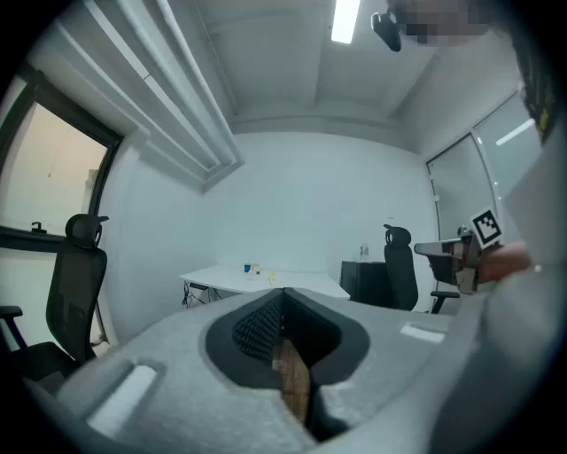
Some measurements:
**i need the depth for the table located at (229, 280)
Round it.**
0.94 meters

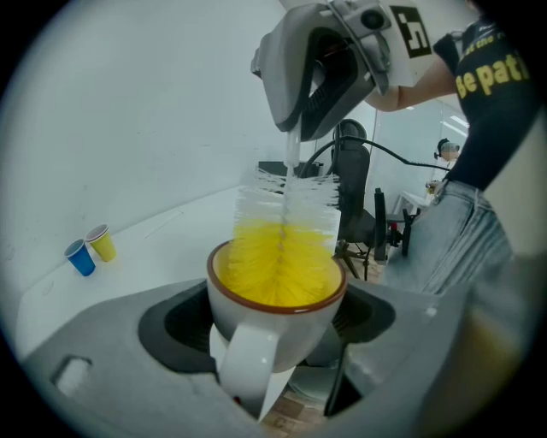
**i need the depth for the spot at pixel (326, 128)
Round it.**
0.08 meters

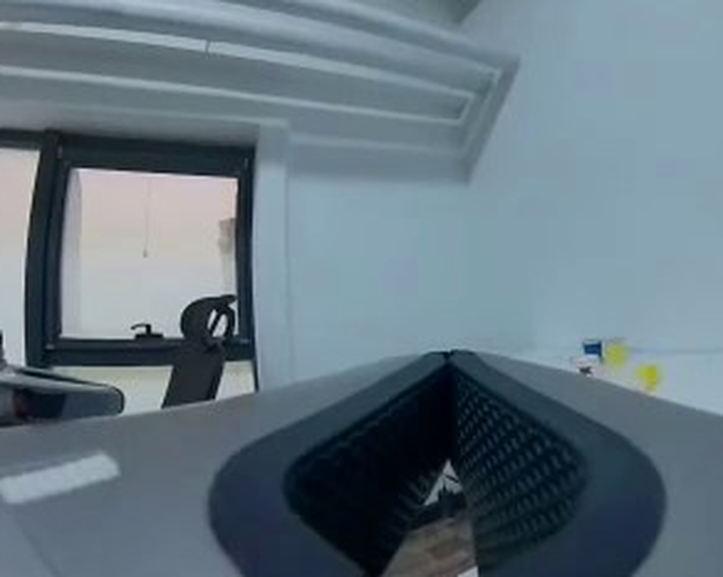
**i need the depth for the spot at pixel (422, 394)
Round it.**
0.10 meters

